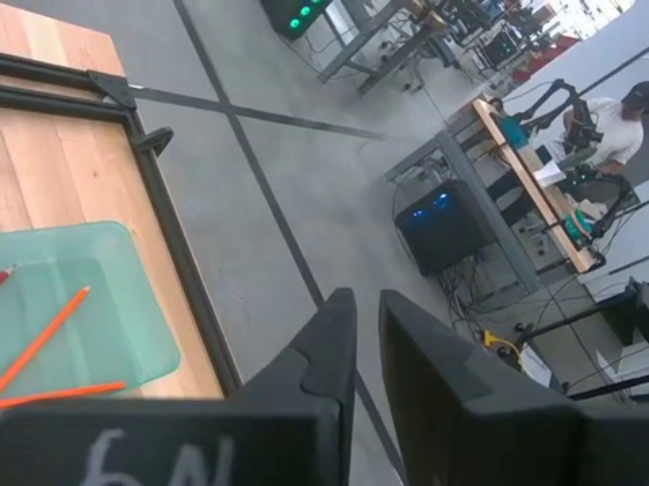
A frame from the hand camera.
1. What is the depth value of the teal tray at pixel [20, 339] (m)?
0.432 m
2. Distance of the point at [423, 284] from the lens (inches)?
118.7 in
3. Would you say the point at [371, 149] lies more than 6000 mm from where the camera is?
no
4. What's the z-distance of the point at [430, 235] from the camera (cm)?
303.2 cm
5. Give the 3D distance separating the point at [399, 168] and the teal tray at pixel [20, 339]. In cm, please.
318.0 cm
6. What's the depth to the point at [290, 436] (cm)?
3.9 cm
